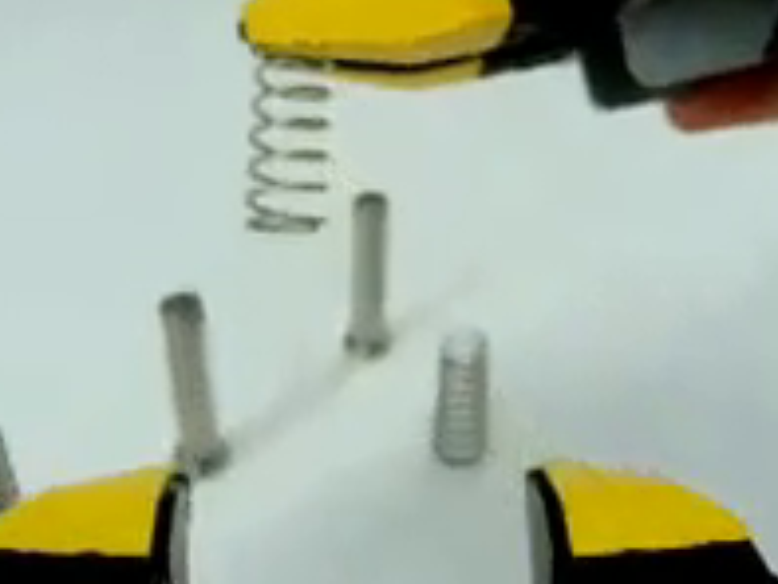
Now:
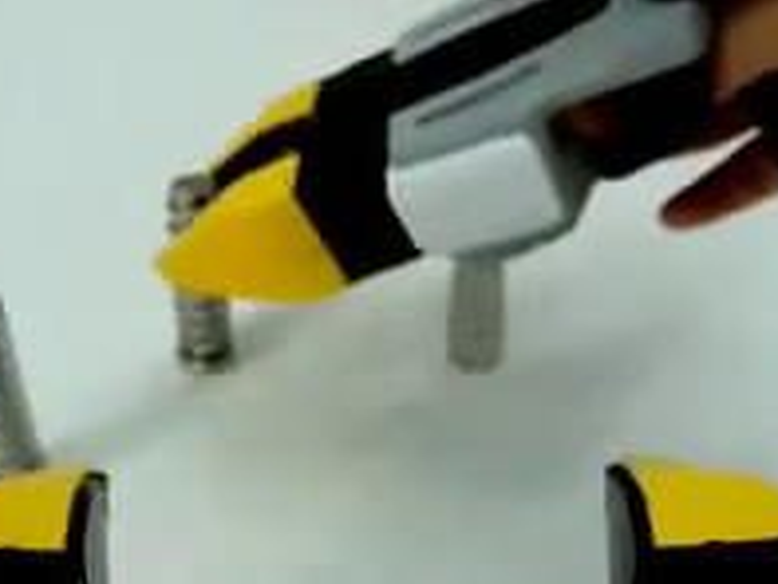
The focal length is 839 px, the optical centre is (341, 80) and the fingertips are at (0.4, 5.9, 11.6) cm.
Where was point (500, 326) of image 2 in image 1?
[484, 414]
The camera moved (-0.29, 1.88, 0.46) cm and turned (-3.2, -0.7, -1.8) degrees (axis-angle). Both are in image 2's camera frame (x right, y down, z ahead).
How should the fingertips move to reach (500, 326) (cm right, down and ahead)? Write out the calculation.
Same point in image 1: (484, 414)
Lens distortion: too large to triangulate
Depth by eye: about 23.4 cm
Right of the camera: about 4.6 cm
Down from the camera: about 7.2 cm
Offset = (right, down, depth) - fingertips = (4.6, 7.2, 23.4) - (0.4, 5.9, 11.6) = (4.2, 1.3, 11.8) cm
Would the fingertips close on that exact spot? no
